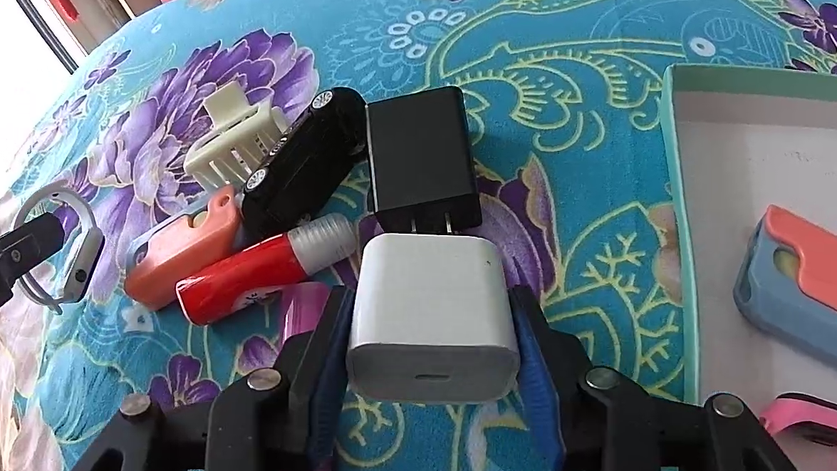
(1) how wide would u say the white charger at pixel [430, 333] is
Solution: Just about 3.8 centimeters.
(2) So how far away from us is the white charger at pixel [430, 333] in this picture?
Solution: The camera is 9.5 centimeters from the white charger at pixel [430, 333].
